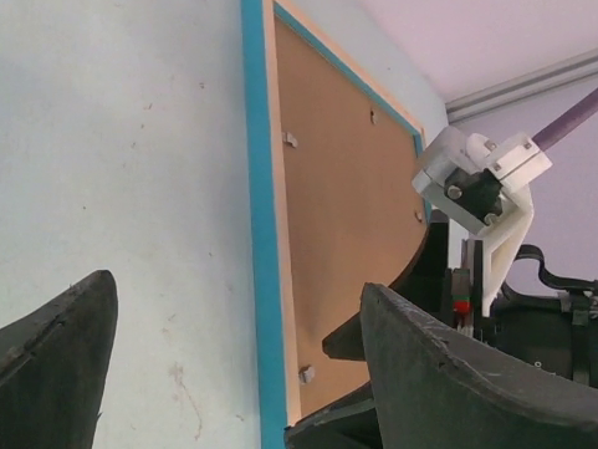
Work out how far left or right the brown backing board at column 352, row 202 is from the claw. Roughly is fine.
10 centimetres to the right.
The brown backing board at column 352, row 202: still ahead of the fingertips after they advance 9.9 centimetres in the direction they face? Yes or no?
Yes.
